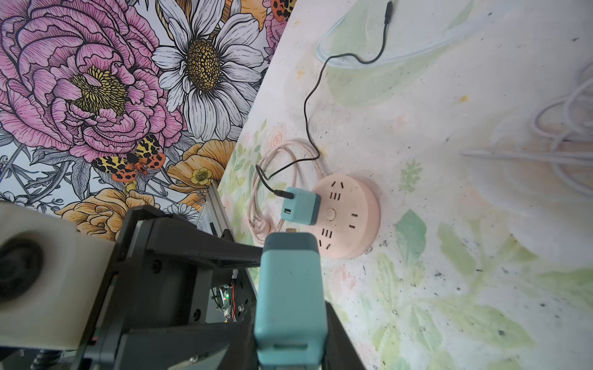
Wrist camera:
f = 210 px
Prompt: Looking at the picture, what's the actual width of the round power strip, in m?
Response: 0.075 m

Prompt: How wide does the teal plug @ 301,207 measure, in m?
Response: 0.049 m

